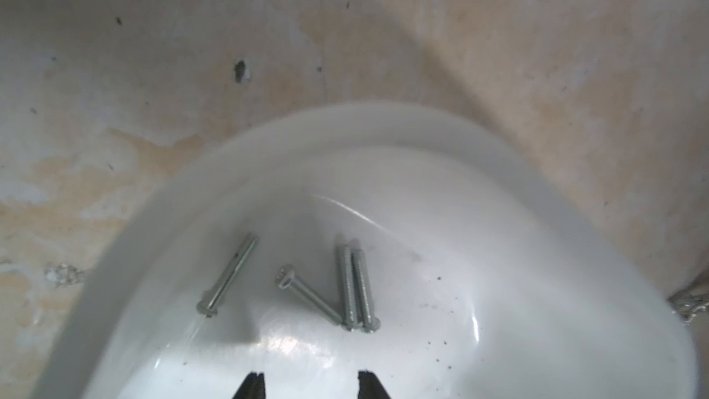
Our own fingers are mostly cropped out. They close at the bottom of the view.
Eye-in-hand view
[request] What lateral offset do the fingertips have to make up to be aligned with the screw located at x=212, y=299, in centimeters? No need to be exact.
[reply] 4 to the left
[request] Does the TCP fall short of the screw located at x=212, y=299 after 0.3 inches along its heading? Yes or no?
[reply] Yes.
